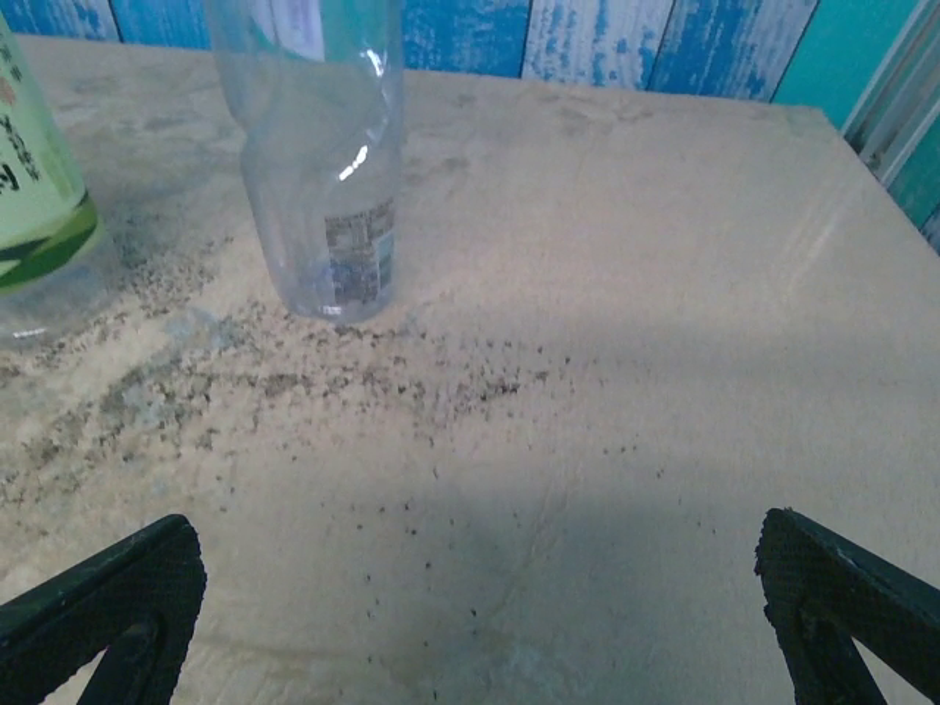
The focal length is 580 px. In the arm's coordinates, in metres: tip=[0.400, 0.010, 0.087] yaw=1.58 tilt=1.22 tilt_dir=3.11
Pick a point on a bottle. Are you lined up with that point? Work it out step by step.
Bottle: pixel (312, 74)
Spot straight below the gripper: (448, 671)
Offset right in the picture ≈ -0.049 m
Offset up in the picture ≈ 0.124 m
Picture right, in the arm's axes = (cos(yaw), sin(yaw)) = (cos(1.58), sin(1.58)) = (-0.009, 1.000)
Picture up, in the arm's axes = (-sin(yaw), cos(yaw)) = (-1.000, -0.009)
Move = offset right · picture right + offset up · picture up = -0.049 · (-0.009, 1.000) + 0.124 · (-1.000, -0.009) = (-0.124, -0.050) m
New position = tip + move = (0.400, 0.010) + (-0.124, -0.050) = (0.276, -0.040) m
Distance to move = √((-0.124)² + (-0.050)²) = 0.134 m
Lined up (within 0.02 m)? 0.134 ≥ 0.02, so no
